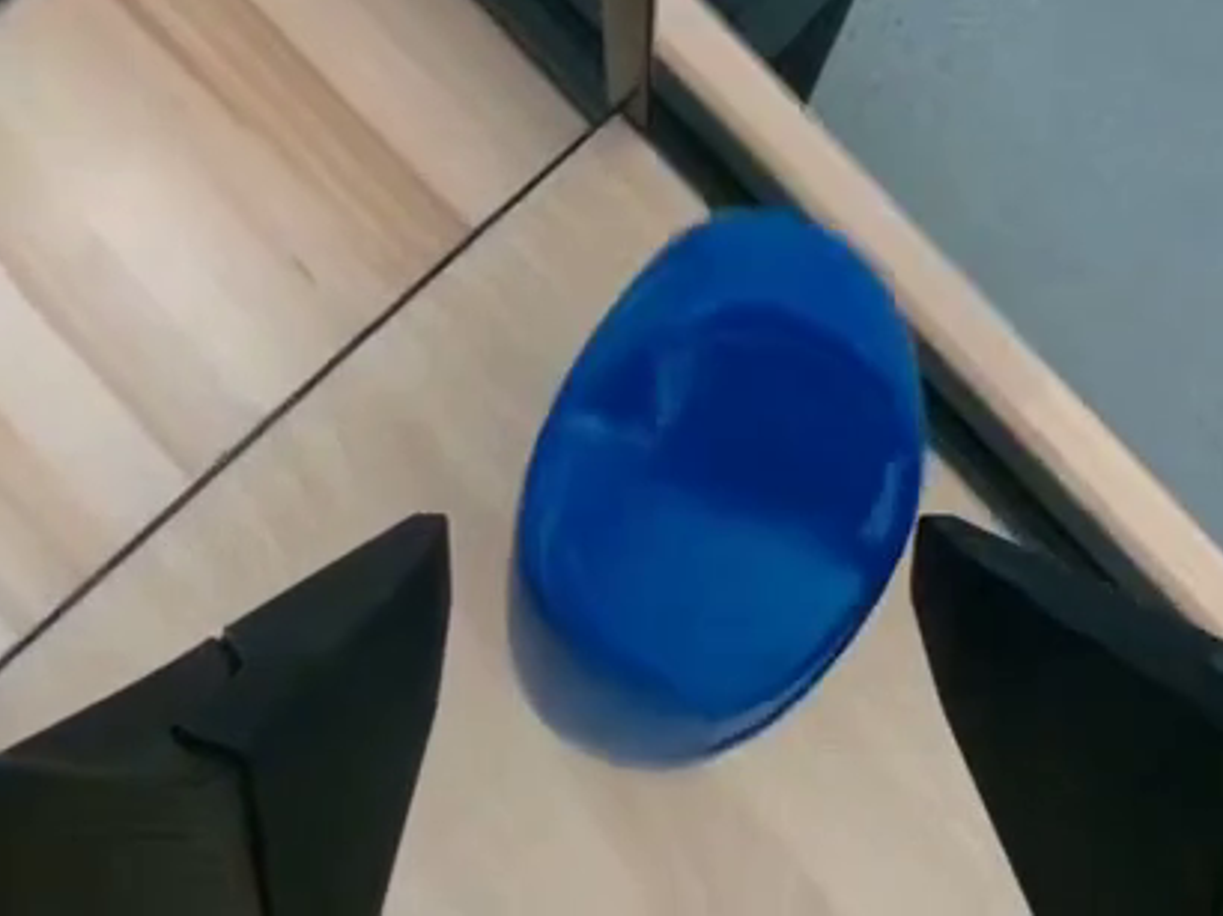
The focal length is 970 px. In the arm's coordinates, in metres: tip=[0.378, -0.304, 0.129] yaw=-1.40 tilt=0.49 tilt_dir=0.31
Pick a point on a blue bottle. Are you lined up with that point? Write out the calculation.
Blue bottle: pixel (720, 481)
Where the gripper would land: (692, 550)
Offset right in the picture ≈ 0.002 m
Offset up in the picture ≈ 0.008 m
Picture right, in the arm's axes = (cos(yaw), sin(yaw)) = (cos(-1.40), sin(-1.40)) = (0.170, -0.985)
Picture up, in the arm's axes = (-sin(yaw), cos(yaw)) = (0.985, 0.170)
Move = offset right · picture right + offset up · picture up = 0.002 · (0.170, -0.985) + 0.008 · (0.985, 0.170) = (0.008, -0.001) m
Goal = tip + move = (0.378, -0.304) + (0.008, -0.001) = (0.386, -0.305) m
Length of the move = √(0.008² + (-0.001)²) = 0.008 m
Lined up (within 0.02 m)? 0.008 < 0.02, so yes
